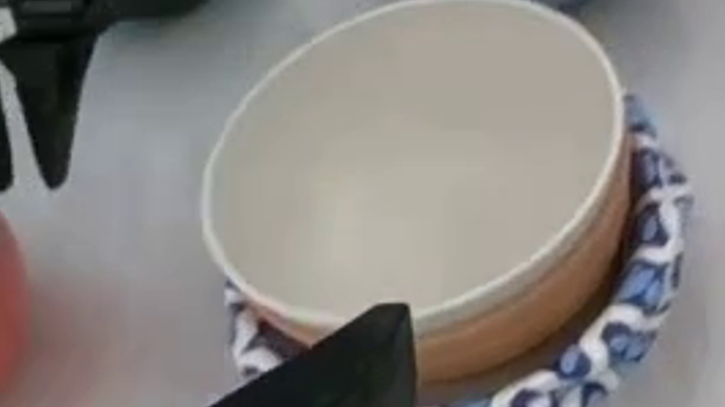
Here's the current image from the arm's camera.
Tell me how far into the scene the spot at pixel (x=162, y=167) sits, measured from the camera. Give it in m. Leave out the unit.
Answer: 0.526
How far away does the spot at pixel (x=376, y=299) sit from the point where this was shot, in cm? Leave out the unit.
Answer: 36.1
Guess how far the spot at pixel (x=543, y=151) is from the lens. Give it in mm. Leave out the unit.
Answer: 356
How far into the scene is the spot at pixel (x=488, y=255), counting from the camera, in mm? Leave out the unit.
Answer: 370
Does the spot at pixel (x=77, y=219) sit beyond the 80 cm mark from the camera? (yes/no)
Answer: no
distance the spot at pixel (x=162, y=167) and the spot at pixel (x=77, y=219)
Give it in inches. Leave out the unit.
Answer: 2.1
